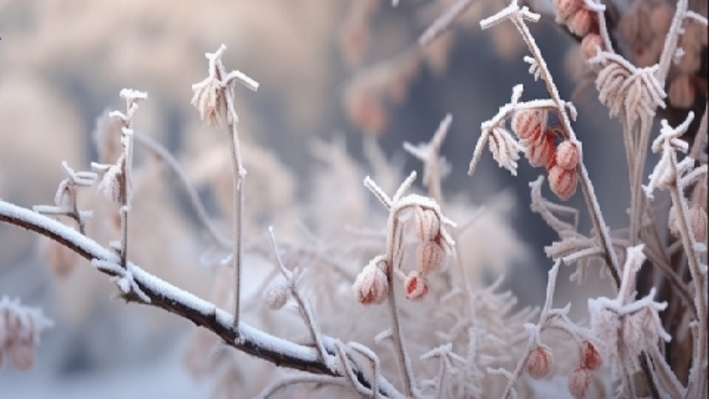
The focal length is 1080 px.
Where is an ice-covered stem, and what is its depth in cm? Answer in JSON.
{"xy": [210, 113], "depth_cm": 30.7}
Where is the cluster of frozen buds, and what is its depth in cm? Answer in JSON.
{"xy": [426, 253], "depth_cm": 30.4}
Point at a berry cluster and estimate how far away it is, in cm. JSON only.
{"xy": [548, 149], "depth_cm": 31.2}
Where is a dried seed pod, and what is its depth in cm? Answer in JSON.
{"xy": [371, 284], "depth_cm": 30.8}
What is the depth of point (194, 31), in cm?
38.0
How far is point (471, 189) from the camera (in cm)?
40.3
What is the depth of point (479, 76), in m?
0.402
